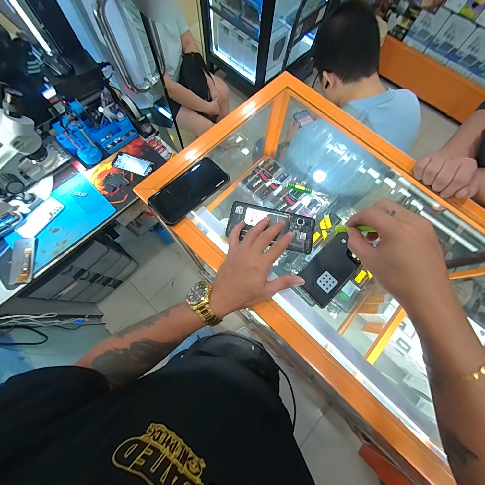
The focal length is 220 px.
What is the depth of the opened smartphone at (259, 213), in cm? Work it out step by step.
Edge pixels: (228, 219), (313, 237)
Actual size across the view ~ 16.0 cm
Size in the image = sqrt((313 - 228)**2 + (237 - 219)**2) = 87 px
Distance from the camera = focal length * actual size / size in the image = 220 * 16.0 / 87 = 40.5 cm
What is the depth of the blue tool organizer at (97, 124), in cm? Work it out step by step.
Edge pixels: (62, 148), (120, 107)
Actual size across the view ~ 27.5 cm
Size in the image = sqrt((120 - 62)**2 + (148 - 107)**2) = 71 px
Distance from the camera = focal length * actual size / size in the image = 220 * 27.5 / 71 = 85.2 cm
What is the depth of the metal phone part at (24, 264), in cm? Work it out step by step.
Edge pixels: (24, 238), (19, 285)
Actual size across the view ~ 16.1 cm
Size in the image = sqrt((24 - 19)**2 + (285 - 238)**2) = 47 px
Distance from the camera = focal length * actual size / size in the image = 220 * 16.1 / 47 = 75.4 cm
